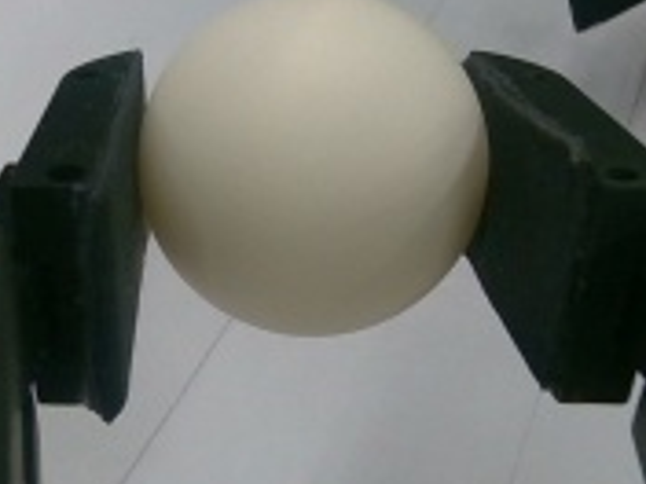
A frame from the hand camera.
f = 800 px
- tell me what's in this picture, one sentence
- A smooth cream-coloured ball sits between two dark gripper fingers, with a pale grey surface with thin lines behind it.
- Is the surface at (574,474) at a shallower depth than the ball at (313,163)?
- no
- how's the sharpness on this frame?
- It's a bit soft and low-res, but the main shapes are still clear.
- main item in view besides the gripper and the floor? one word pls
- Ball
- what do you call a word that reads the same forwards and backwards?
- A palindrome
